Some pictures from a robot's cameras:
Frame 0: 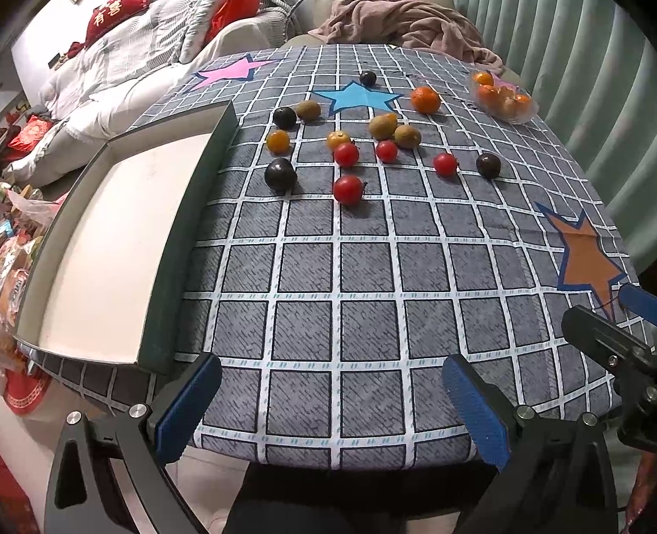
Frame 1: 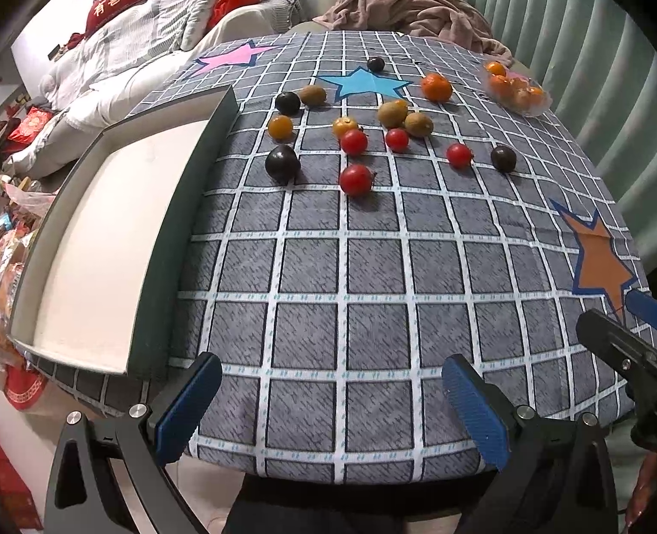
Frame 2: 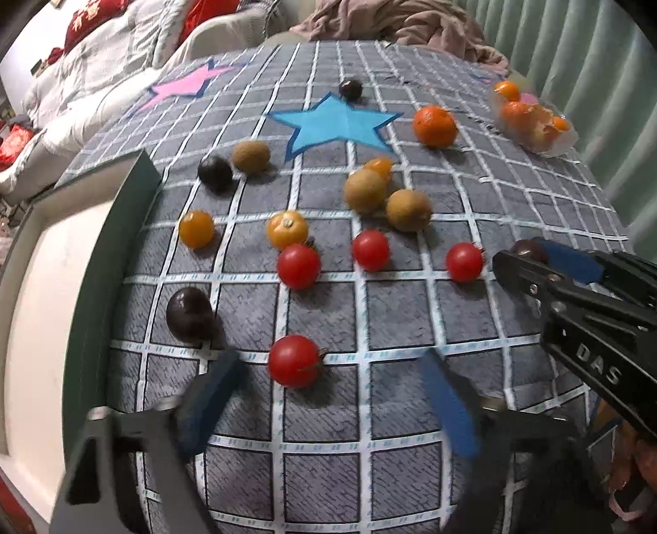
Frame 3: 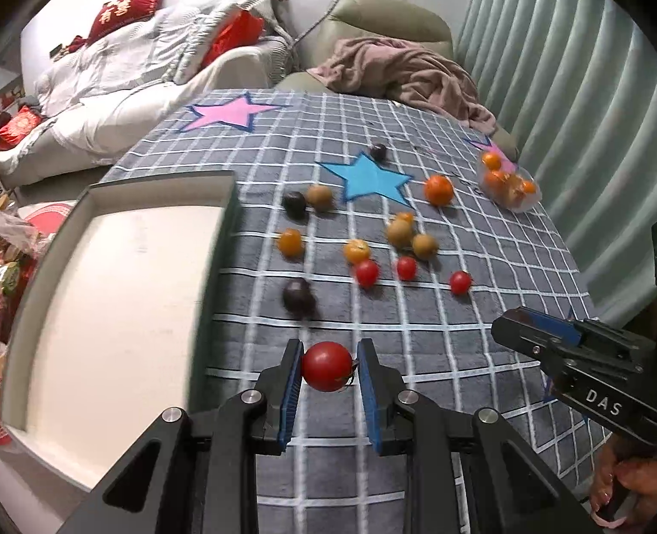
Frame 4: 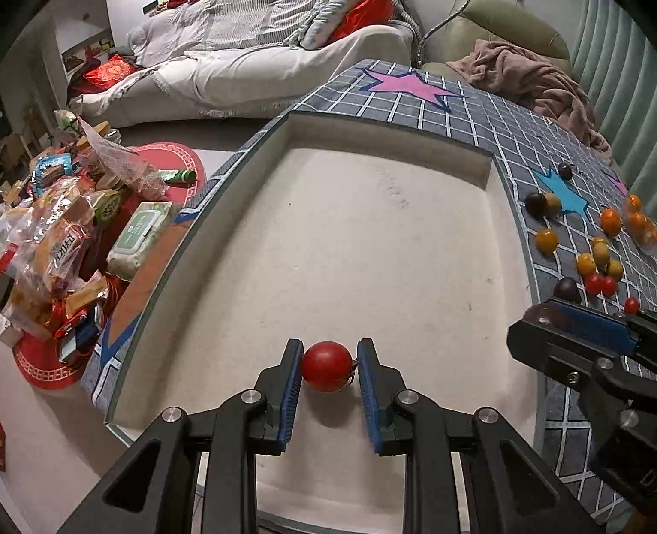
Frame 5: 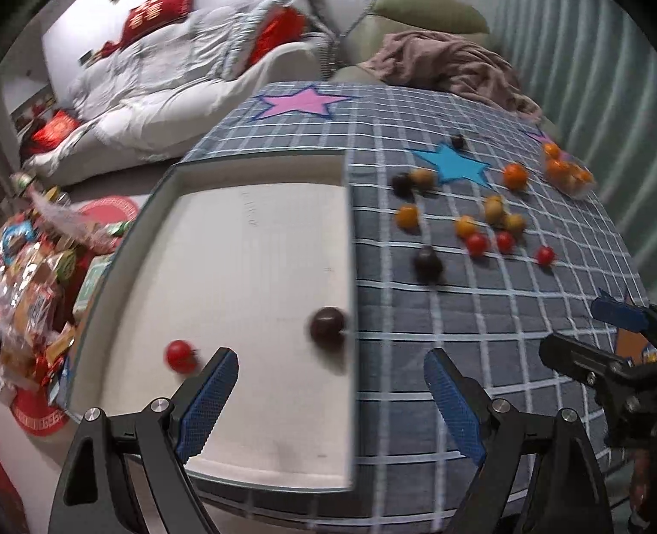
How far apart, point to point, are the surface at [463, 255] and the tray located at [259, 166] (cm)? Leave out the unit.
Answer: 23.1
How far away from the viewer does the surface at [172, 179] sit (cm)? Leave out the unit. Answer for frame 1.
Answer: 19.9
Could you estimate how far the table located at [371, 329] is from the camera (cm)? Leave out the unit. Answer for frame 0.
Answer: 15.0
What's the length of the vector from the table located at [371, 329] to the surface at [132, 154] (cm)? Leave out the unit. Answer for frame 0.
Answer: 37.1
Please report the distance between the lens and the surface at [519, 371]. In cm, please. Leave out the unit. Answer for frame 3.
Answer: 18.2
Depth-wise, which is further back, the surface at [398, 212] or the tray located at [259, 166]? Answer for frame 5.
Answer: tray located at [259, 166]
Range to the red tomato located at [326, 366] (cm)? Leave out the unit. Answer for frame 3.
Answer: 10.3
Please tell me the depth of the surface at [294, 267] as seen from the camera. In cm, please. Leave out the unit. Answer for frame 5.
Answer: 21.1
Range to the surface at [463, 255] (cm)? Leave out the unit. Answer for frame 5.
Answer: 22.0
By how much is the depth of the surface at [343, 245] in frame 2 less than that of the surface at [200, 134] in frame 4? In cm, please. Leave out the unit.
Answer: 112.5
